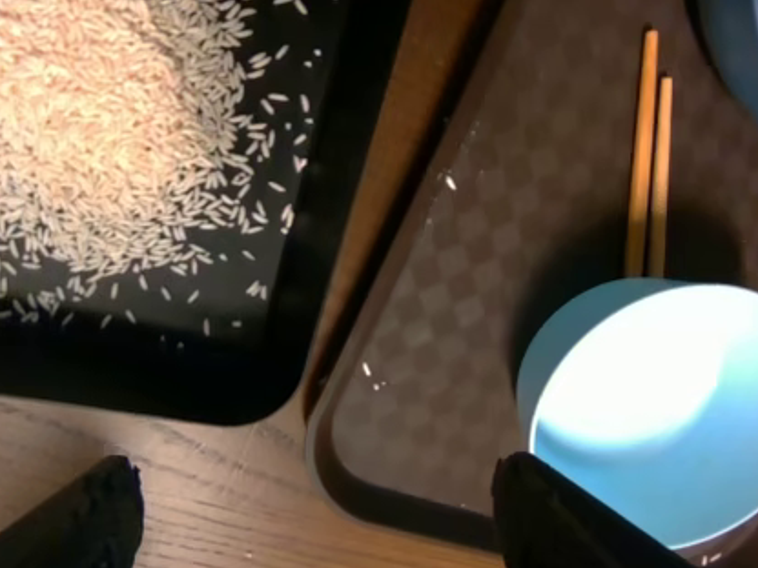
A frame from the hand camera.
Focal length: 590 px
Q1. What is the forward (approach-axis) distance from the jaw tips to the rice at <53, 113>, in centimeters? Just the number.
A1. 13.6

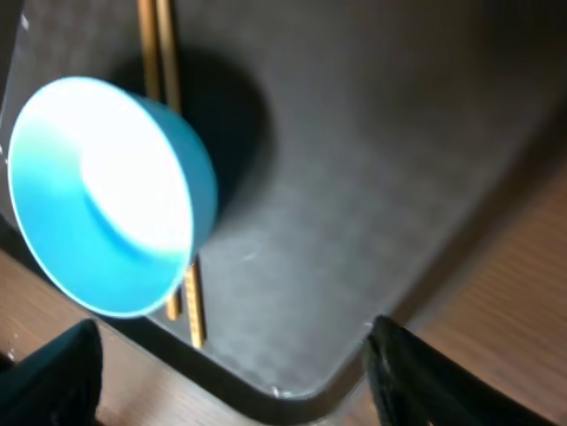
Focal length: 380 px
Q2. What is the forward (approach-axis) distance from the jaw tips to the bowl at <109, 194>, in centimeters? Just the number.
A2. 15.0

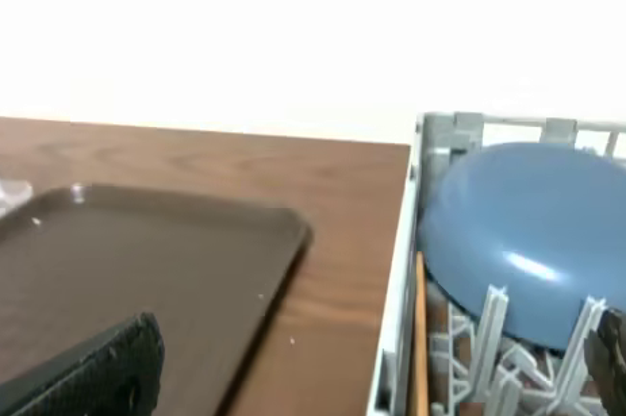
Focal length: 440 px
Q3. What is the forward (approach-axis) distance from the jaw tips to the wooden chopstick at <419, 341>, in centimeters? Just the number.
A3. 13.1

